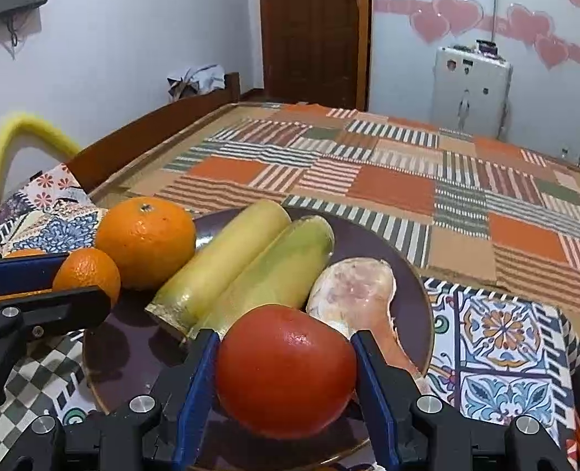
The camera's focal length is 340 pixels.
Q1. Am I right that the spot at 488,2 is closer to the camera than the spot at 193,277, or not? True or false?
A1. false

Q2. Am I right that the spot at 361,128 is closer to the camera than the loaded plate at 114,360, or not? True or false?
A2. false

Q3. Am I right that the spot at 242,114 is closer to the camera than the spot at 432,291, or not? True or false?
A3. false

Q4. Am I right that the spot at 123,238 is closer to the camera than the spot at 491,5, or not? True or false?
A4. true

Q5. How far would I have to move to get from the loaded plate at 114,360 to the spot at 361,128 in a straight line? Give it in metres. Tell me briefly.
A5. Around 1.020 metres, point to point.

